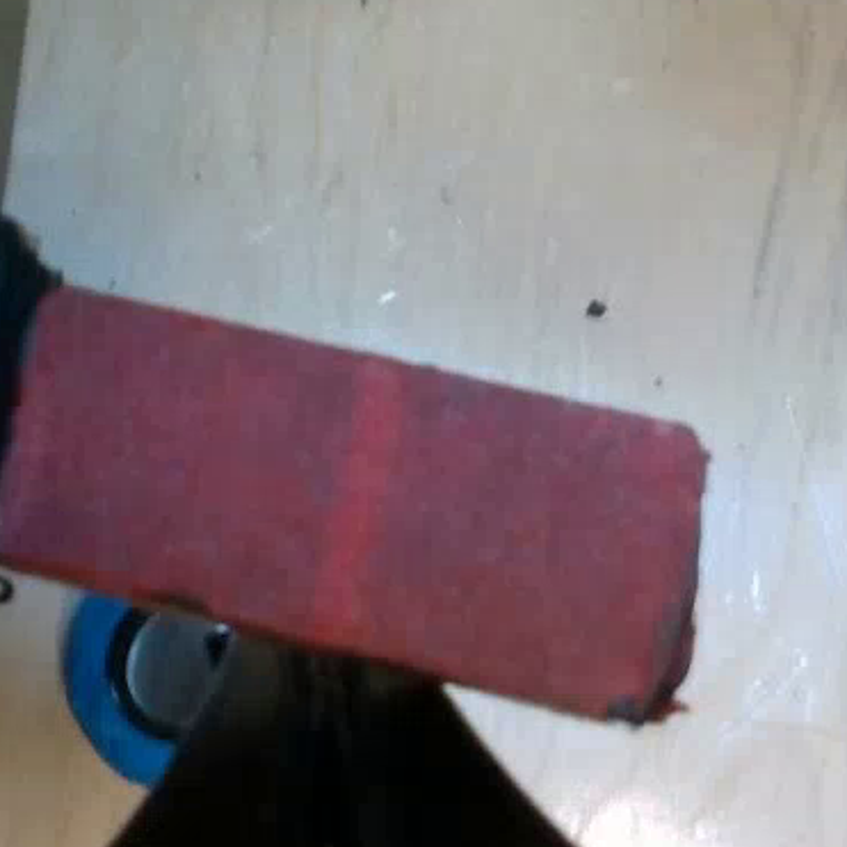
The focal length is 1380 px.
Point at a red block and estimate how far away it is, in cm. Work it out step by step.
Position in the image: (464, 530)
Endpoints: (325, 648), (391, 361)
Size in pixels = √((391 - 325)² + (648 - 361)²) = 294 px
True size ≈ 1.9 cm
Depth = focal length × true size / size in pixels = 1380 × 1.9 / 294 = 8.9 cm
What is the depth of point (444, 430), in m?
0.09
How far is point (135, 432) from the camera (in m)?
0.09
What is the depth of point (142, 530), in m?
0.09
